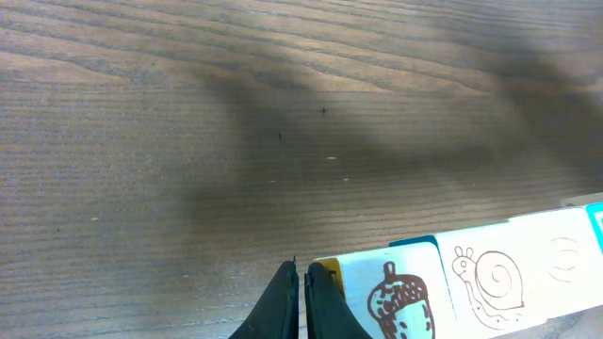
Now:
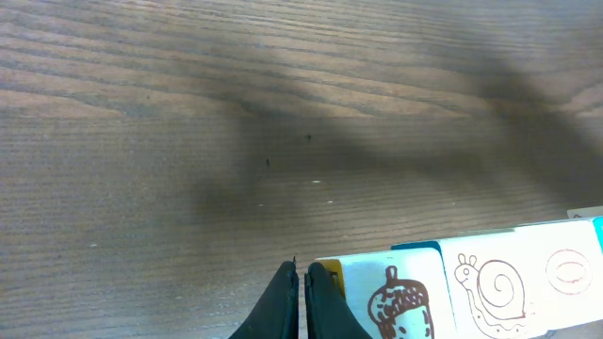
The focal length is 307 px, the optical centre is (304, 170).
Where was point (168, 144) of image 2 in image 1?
[174, 114]
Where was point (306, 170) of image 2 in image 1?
[321, 146]
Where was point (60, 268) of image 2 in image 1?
[59, 242]
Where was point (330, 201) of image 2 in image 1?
[345, 179]
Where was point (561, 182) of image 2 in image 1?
[585, 166]
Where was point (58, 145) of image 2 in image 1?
[56, 112]
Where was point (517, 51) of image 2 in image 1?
[541, 29]
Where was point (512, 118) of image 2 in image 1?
[534, 98]
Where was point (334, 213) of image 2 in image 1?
[349, 191]
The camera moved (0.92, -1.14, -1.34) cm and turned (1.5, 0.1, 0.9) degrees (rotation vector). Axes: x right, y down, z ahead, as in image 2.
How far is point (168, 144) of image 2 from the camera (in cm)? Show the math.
Match in image 1: (174, 114)
Lens distortion: small
Corrected for the turn = (174, 114) rotated by (-1.5, -0.1, -0.9) degrees = (173, 124)
Shift in y = 124 - 144 = -20 px
Pixels from centre = 124 - 170 = -46 px
Depth = (focal length × move down - pixels from centre × move ahead) / shift = (307 × (-1.14) - (-46) × (-1.34)) / (-20) = (-349.98 - 61.64) / (-20) = -411.62 / (-20) = 20.6 cm
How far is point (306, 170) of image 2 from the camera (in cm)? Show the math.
Match in image 1: (321, 146)
Lens distortion: small
Corrected for the turn = (321, 146) rotated by (-1.5, -0.1, -0.9) degrees = (320, 154)
Shift in y = 154 - 170 = -16 px
Pixels from centre = 154 - 170 = -16 px
Depth = (focal length × move down - pixels from centre × move ahead) / shift = (307 × (-1.14) - (-16) × (-1.34)) / (-16) = (-349.98 - 21.44) / (-16) = -371.42 / (-16) = 23.2 cm
